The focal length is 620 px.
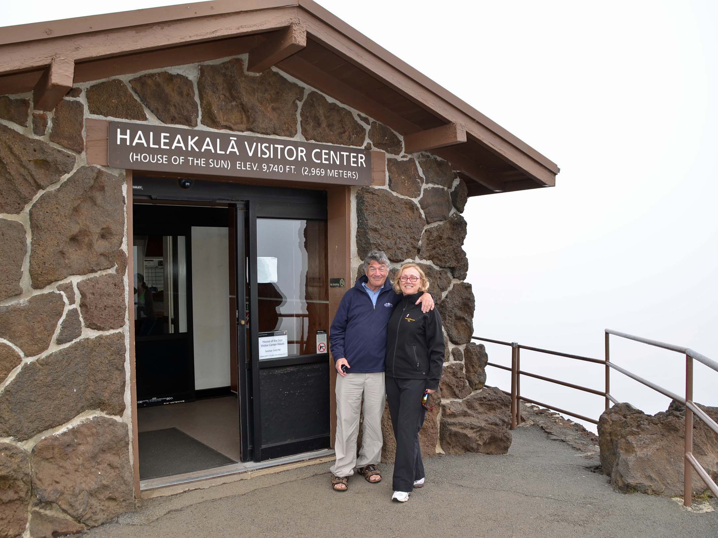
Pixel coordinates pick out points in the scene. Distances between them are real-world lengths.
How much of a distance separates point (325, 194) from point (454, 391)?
218 centimetres

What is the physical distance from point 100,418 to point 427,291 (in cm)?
286

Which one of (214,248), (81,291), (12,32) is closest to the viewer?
(12,32)

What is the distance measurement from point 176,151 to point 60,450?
2123mm

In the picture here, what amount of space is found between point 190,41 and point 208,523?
318 centimetres

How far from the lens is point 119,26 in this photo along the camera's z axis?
3.73 m

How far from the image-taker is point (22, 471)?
3769 millimetres

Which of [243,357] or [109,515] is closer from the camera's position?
[109,515]

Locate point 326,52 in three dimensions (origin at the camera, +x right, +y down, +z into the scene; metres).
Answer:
(-0.25, -1.66, 4.74)

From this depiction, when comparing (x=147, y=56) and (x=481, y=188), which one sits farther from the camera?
(x=481, y=188)

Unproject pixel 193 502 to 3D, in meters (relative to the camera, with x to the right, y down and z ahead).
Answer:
(-1.18, 1.67, 4.43)

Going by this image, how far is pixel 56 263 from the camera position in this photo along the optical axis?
3957 mm

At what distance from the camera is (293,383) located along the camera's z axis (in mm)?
5310

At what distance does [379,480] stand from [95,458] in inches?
82.3

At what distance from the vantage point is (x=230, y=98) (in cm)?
469

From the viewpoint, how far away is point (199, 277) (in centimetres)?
791

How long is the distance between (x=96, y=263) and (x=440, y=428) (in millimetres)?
3293

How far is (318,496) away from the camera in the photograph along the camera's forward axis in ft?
15.0

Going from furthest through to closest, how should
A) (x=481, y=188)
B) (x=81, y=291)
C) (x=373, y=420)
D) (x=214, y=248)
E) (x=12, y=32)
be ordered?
(x=214, y=248)
(x=481, y=188)
(x=373, y=420)
(x=81, y=291)
(x=12, y=32)

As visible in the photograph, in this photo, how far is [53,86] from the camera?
3569 millimetres

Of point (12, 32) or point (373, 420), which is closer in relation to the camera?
point (12, 32)

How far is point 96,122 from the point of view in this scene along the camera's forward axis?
4125 mm

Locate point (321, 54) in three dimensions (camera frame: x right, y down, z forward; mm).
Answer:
(-291, -1657, 4776)
